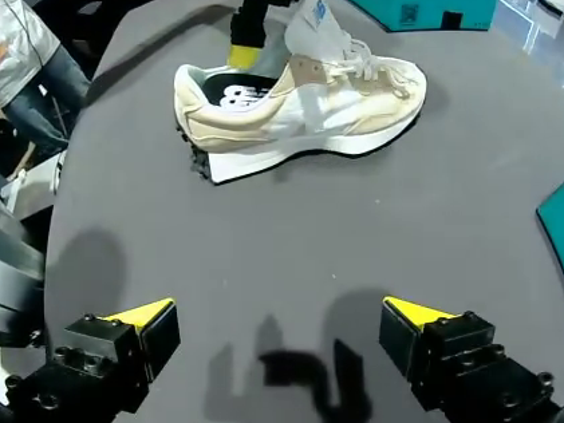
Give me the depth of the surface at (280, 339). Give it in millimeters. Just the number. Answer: 224
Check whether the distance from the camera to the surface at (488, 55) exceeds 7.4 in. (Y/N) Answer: Y.
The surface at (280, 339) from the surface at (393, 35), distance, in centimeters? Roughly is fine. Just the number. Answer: 51
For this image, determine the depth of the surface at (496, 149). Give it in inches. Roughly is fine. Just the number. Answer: 11
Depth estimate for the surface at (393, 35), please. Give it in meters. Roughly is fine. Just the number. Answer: 0.42
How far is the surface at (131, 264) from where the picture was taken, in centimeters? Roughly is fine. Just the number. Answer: 27
